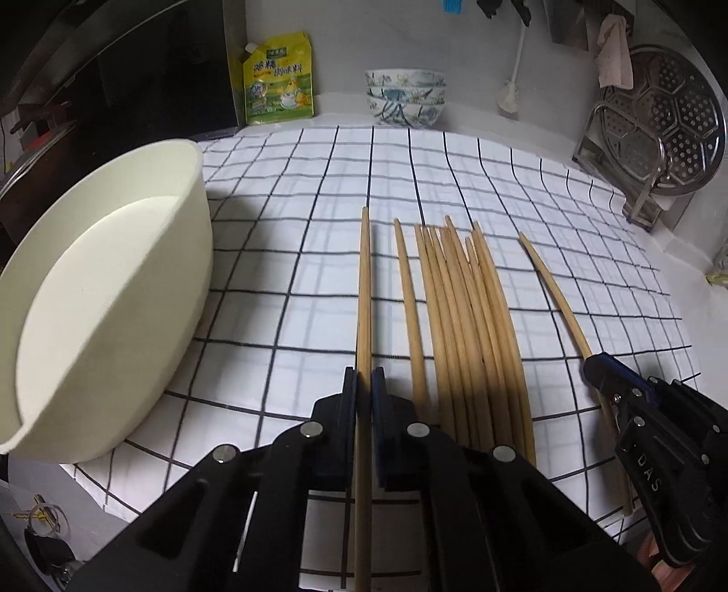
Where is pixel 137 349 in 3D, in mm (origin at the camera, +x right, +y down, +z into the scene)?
(-98, 19, 90)

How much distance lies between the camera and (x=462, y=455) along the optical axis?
0.210ft

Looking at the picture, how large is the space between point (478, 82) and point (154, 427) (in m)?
0.609

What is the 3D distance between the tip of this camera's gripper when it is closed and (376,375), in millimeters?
17

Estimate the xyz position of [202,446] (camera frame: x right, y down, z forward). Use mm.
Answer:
(-83, 73, 113)

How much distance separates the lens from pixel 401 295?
17.7cm

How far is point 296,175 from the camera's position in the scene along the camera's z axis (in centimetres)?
26.4

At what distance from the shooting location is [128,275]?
0.251 feet

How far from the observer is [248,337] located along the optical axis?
0.155m

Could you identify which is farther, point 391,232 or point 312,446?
point 391,232

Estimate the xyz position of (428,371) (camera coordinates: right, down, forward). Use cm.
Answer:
(3.6, 3.6, 14.7)

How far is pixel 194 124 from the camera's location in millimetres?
355

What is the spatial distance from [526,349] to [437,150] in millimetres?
267

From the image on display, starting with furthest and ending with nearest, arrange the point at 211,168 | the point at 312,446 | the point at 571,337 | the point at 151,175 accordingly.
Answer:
the point at 211,168, the point at 151,175, the point at 571,337, the point at 312,446

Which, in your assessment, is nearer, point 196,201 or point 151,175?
point 196,201

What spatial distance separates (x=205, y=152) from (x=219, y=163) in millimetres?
47

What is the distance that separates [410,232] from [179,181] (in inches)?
8.34

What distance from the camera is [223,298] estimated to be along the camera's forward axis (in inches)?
6.72

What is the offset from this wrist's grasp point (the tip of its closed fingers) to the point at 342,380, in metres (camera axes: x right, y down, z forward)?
(-0.011, 0.004, 0.011)

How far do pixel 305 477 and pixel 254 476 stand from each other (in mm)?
16

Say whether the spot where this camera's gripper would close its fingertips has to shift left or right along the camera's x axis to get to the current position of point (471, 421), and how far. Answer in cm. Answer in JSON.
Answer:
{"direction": "right", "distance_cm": 5.5}

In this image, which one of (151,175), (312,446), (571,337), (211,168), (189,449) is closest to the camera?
(312,446)

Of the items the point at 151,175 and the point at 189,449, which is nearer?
the point at 189,449

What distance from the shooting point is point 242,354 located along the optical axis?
0.148 m

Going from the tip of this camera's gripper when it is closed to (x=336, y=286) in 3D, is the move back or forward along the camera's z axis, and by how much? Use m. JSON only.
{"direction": "forward", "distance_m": 0.049}

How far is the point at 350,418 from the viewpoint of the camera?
0.280ft

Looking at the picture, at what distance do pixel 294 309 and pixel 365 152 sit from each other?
8.86 inches
